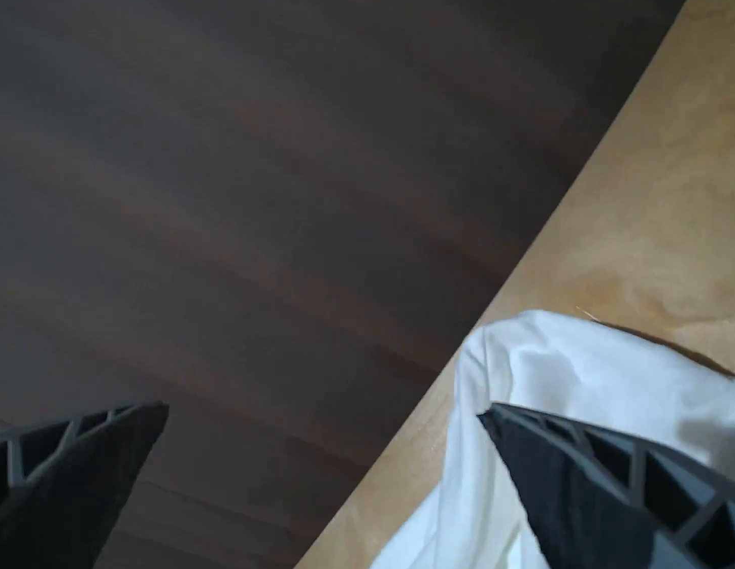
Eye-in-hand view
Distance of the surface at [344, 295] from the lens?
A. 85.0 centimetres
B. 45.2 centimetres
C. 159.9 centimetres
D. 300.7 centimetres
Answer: A
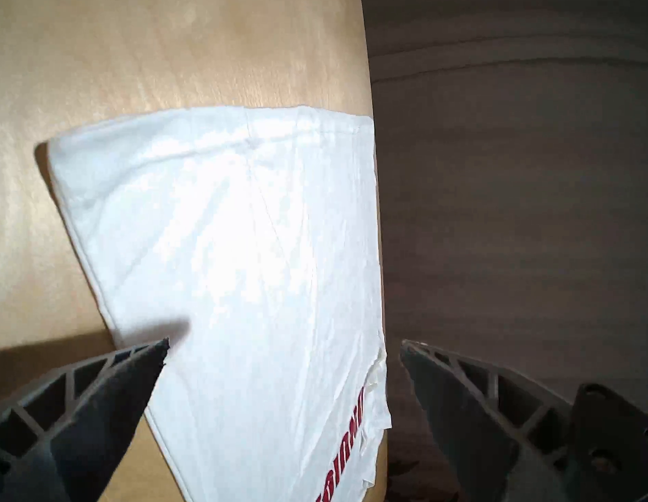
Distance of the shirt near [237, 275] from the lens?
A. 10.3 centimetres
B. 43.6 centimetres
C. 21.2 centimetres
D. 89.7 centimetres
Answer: C
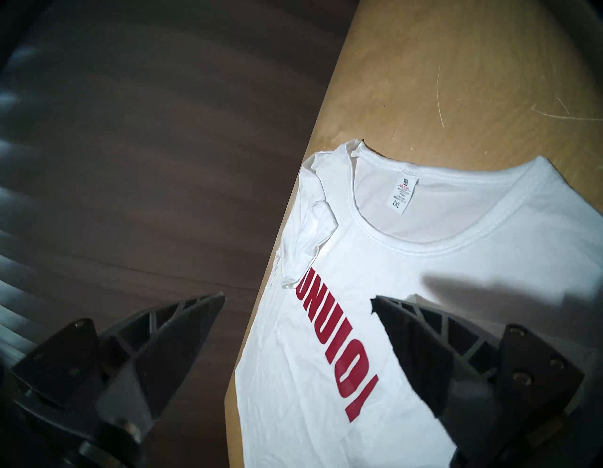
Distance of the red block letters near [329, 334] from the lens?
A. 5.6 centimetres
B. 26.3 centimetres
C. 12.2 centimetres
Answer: B
